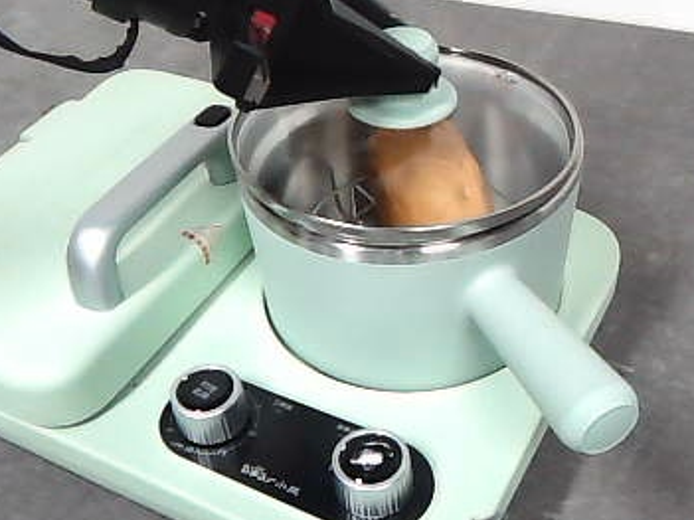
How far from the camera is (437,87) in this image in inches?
15.50

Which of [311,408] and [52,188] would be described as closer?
[311,408]

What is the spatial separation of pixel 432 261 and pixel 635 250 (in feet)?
0.777

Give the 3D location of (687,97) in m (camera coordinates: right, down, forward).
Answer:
(0.243, -0.115, 0.663)

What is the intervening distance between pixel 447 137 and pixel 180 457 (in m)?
0.188

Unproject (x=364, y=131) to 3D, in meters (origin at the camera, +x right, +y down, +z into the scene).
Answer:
(0.008, -0.059, 0.420)

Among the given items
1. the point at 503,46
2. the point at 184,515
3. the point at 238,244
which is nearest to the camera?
the point at 184,515

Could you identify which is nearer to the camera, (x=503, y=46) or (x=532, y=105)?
(x=532, y=105)

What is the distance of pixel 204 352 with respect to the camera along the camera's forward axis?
0.435m

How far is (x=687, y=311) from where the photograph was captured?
0.502 metres

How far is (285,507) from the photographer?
362 millimetres

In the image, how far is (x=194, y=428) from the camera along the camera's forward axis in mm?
382

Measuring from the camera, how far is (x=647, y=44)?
725 millimetres

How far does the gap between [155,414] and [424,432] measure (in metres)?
0.125

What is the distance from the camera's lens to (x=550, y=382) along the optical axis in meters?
0.324

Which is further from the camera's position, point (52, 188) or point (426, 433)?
point (52, 188)

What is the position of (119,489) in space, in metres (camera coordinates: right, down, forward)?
(-0.106, 0.107, 0.404)

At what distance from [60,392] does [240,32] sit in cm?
17.6

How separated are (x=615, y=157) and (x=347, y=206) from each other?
0.257 metres

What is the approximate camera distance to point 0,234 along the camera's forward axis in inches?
18.49

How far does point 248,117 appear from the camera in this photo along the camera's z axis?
0.415 metres

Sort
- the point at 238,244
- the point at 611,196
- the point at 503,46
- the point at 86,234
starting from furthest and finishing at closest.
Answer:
the point at 503,46, the point at 611,196, the point at 238,244, the point at 86,234

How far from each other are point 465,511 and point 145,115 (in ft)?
1.039
